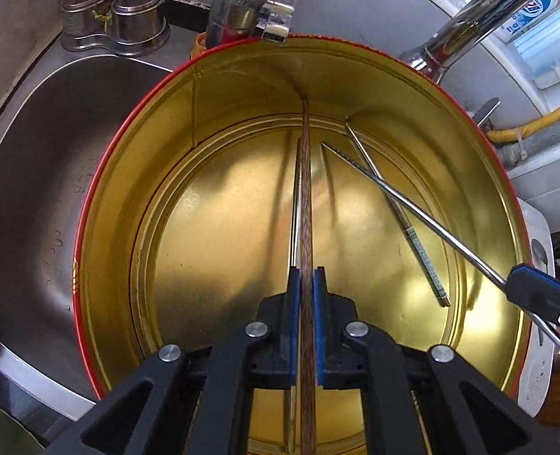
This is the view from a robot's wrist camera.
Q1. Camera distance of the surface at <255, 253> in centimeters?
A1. 17.0 centimetres.

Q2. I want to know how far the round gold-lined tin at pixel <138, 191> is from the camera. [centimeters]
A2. 13.4 centimetres.

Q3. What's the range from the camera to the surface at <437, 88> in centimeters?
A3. 14.6 centimetres.

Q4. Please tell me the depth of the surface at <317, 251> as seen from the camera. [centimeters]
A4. 18.4 centimetres.

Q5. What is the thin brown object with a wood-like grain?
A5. It looks like a wooden chopstick.

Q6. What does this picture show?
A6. A black gripper holds a brown chopstick over a round gold-lined container with metal chopsticks in it, by a sink.

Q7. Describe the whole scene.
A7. A round container with a shiny gold inside and a red rim sits over a sink area, with a metal faucet nearby. Several chopsticks are in view, including a brown one held upright between the black gripper fingers and metal ones in or over the container. A dark sink basin is on the left, and there is some clutter around the edges.

